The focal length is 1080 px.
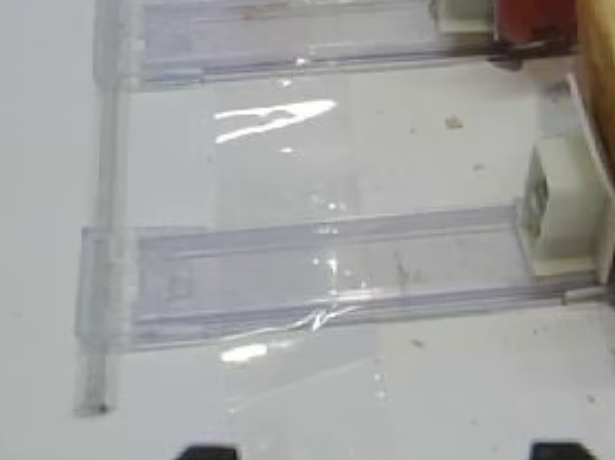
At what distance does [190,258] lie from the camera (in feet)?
1.266

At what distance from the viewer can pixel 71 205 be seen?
40.3 centimetres

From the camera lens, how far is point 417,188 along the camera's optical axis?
397mm

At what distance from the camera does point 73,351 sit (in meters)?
0.366

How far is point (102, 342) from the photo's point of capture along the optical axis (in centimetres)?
36.6

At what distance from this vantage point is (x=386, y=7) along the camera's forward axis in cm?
45.3

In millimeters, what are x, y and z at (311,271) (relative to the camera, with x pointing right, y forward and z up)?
(2, 378, -15)

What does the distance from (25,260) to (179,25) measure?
125 millimetres

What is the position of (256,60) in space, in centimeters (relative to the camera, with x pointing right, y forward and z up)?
(-2.0, 44.1, 6.8)

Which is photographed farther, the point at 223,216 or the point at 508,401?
the point at 223,216

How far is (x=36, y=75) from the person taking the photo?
0.443 m

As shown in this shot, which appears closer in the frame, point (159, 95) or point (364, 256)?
point (364, 256)

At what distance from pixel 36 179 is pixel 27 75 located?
0.054m

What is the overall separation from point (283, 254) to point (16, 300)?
93mm

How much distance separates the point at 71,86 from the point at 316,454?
0.189m

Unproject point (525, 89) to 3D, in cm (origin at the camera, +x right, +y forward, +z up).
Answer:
(8.6, 42.2, 5.5)

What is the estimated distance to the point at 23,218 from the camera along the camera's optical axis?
401 mm

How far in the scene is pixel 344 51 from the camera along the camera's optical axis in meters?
0.442

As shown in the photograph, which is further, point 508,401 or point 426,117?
point 426,117

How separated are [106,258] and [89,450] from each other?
2.92 inches

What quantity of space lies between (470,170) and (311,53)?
8.8cm
